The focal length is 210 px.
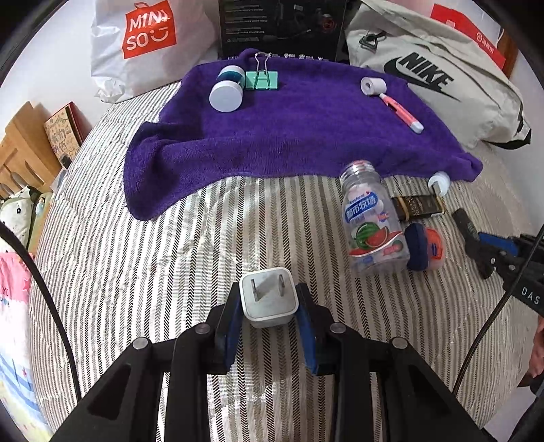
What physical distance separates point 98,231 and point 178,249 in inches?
3.67

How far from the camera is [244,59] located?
213mm

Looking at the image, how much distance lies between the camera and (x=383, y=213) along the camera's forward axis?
11.3 cm

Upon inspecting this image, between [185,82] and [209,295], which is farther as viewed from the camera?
[185,82]

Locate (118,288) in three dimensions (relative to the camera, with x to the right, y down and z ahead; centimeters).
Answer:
(-11.4, 3.9, 12.4)

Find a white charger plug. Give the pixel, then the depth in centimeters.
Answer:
(269, 301), 9.6 centimeters

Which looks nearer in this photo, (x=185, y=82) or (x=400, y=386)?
(x=400, y=386)

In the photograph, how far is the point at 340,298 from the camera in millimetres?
125

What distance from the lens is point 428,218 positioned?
0.497ft

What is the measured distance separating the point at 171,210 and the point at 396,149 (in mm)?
189

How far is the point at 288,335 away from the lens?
0.114 m

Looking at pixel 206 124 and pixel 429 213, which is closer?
pixel 429 213

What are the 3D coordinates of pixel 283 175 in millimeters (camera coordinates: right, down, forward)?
(12, -48, 163)

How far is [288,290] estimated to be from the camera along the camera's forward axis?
0.329 feet

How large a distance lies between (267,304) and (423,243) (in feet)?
0.388

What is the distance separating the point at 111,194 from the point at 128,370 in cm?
17.8

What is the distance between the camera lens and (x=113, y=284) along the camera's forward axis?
0.125 meters

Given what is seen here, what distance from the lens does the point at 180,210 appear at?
0.151 metres
